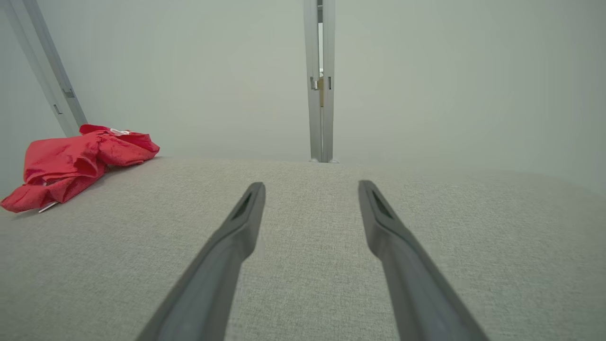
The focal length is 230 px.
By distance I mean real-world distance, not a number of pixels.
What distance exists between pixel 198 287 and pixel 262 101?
29.12 inches

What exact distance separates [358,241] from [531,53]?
66.5cm

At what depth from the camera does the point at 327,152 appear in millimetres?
780

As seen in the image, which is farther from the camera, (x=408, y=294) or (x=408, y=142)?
(x=408, y=142)

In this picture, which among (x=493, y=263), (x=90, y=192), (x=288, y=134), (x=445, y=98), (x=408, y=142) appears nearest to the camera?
(x=493, y=263)

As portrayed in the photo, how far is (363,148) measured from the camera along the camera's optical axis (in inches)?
29.27

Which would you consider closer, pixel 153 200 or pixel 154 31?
pixel 153 200

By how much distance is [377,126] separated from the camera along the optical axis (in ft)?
2.305

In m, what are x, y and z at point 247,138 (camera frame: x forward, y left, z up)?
(0.824, 0.192, 0.112)

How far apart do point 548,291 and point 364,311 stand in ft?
0.583

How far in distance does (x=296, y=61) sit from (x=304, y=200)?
48.3 cm

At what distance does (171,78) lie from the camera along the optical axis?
2.580 ft

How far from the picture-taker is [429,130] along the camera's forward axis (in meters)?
0.672

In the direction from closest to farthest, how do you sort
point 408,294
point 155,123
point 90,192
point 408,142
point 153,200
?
point 408,294 < point 153,200 < point 90,192 < point 408,142 < point 155,123

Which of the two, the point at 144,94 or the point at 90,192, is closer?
the point at 90,192

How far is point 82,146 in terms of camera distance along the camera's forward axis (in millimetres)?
426

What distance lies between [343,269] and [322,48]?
0.595 meters

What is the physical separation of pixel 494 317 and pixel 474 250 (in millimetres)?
76

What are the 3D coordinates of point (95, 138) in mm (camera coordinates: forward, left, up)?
(461, 417, 63)

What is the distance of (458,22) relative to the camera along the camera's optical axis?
0.546m

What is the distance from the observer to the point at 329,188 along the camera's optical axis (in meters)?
0.376

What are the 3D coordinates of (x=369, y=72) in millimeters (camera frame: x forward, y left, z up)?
(642, -185, 268)

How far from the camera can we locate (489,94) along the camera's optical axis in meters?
0.597
